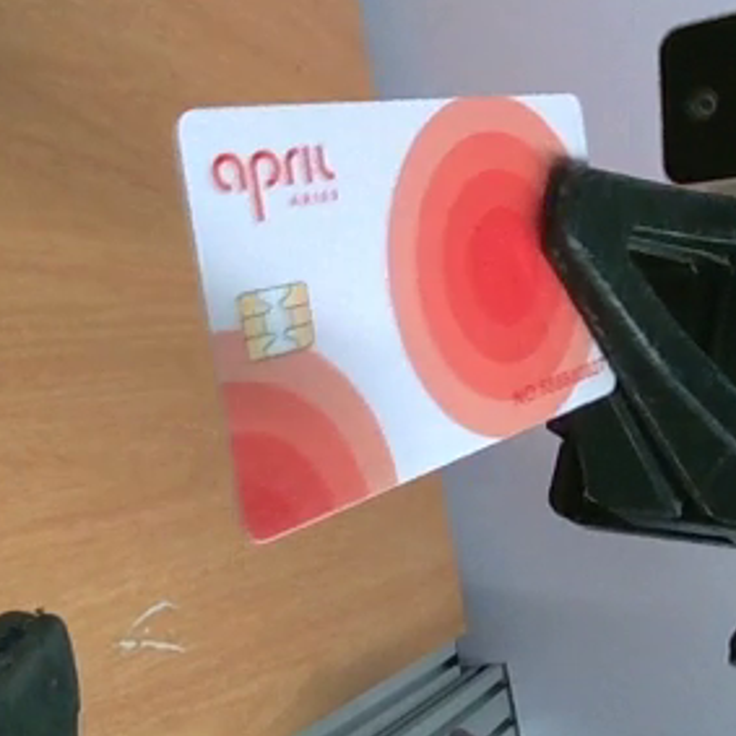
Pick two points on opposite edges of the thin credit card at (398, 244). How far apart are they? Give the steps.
True span ≈ 5.1 cm
Edge pixels: (375, 103), (436, 468)
Apparent span = √((436 - 375)² + (468 - 103)²) = 370 px
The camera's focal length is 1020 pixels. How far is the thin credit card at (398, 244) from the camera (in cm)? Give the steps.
Depth = focal length · true span / apparent span = 1020 · 5.1 / 370 = 14.1 cm
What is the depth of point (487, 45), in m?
0.858
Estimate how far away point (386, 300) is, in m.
0.139
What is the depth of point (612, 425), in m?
0.195
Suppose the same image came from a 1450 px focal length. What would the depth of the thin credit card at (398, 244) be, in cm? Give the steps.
Depth = focal length · true span / apparent span = 1450 · 5.1 / 370 = 20.0 cm
